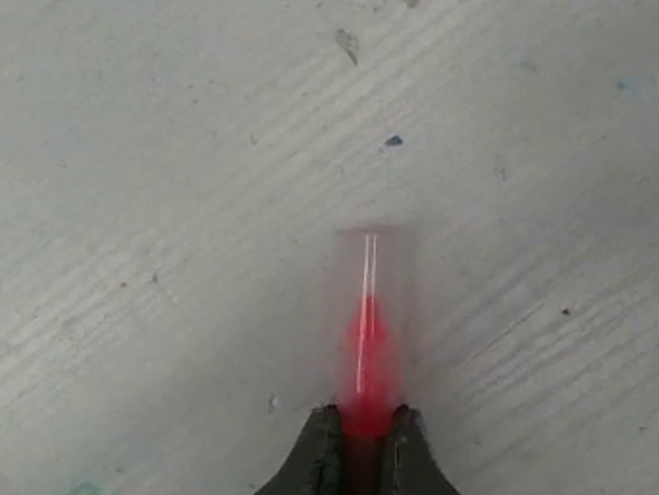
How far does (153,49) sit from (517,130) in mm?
71

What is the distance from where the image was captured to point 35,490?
0.154 m

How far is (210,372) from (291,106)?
0.179 ft

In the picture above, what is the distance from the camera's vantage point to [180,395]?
152 mm

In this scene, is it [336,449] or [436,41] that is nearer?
[336,449]

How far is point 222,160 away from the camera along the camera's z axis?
0.491 feet

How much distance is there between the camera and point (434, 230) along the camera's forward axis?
14.8 cm

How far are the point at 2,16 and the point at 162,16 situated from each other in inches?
1.16

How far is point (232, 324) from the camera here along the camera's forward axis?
151 millimetres

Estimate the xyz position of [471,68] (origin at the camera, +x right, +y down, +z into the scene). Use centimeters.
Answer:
(2.8, -3.5, 14.6)

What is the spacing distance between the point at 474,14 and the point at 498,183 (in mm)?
33

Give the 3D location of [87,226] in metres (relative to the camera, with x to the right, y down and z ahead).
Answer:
(-0.046, -0.004, 0.151)

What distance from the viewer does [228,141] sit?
149mm

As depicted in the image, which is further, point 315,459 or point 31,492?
point 31,492

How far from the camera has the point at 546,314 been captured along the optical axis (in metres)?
0.148

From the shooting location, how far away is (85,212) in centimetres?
15.1

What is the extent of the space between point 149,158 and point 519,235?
7.3 centimetres

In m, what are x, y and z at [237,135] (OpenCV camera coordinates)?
(-0.017, -0.021, 0.149)

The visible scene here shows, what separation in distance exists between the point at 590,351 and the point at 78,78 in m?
0.113

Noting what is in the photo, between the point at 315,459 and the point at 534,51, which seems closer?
the point at 315,459

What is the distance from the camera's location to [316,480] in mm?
104
